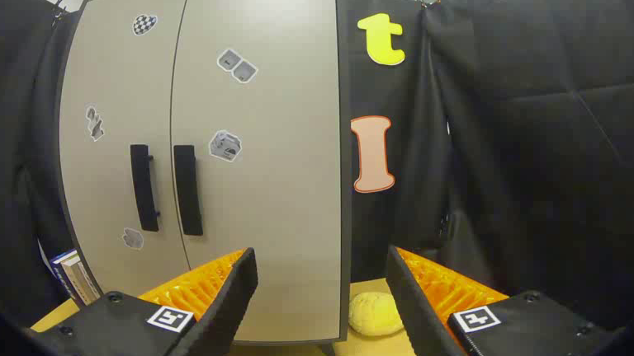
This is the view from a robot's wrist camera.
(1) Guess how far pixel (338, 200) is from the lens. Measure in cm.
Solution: ~39 centimeters
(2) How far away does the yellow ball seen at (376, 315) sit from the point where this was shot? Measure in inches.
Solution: ~26 inches
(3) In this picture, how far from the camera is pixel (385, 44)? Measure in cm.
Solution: ~101 centimeters
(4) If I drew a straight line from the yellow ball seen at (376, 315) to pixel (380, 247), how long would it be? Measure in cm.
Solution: ~52 centimeters
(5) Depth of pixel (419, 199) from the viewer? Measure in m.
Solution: ~1.11 meters
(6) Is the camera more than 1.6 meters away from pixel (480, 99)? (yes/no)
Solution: no
